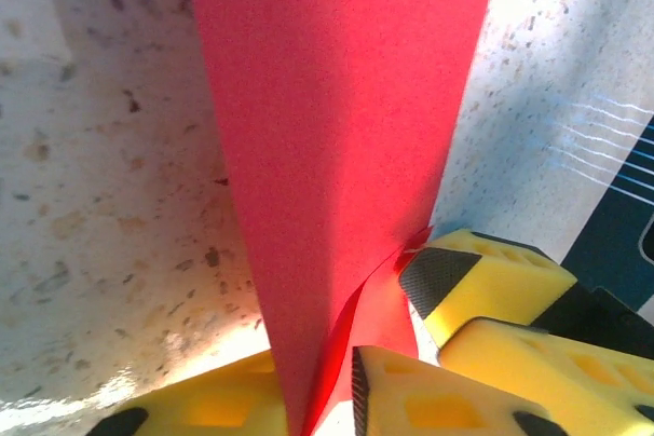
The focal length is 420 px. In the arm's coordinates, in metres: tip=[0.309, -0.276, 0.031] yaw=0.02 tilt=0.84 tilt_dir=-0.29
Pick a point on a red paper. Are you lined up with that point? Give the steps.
Red paper: at (339, 54)
Spot straight below the gripper: (327, 363)
Gap right in the image ≈ 0.021 m
Gap up in the image ≈ 0.059 m
Image right, in the arm's axes = (cos(yaw), sin(yaw)) = (cos(0.02), sin(0.02)) = (1.000, 0.020)
Image up, in the arm's axes = (-sin(yaw), cos(yaw)) = (-0.020, 1.000)
Move = gap right × image right + gap up × image up = 0.021 × (1.000, 0.020) + 0.059 × (-0.020, 1.000) = (0.020, 0.059) m
Goal = tip + move = (0.309, -0.276) + (0.020, 0.059) = (0.329, -0.217) m
Distance to move = √(0.020² + 0.059²) = 0.062 m
Lined up (within 0.02 m)? 0.062 ≥ 0.02, so no
